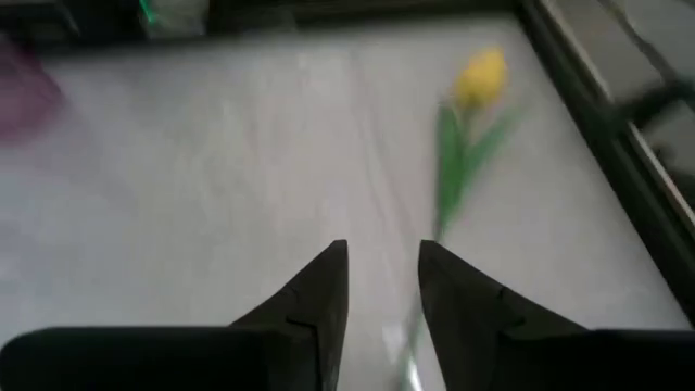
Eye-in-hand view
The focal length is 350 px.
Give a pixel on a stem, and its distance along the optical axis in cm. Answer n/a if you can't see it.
449,196, 22.4 cm
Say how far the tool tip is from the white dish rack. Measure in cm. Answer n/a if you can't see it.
n/a
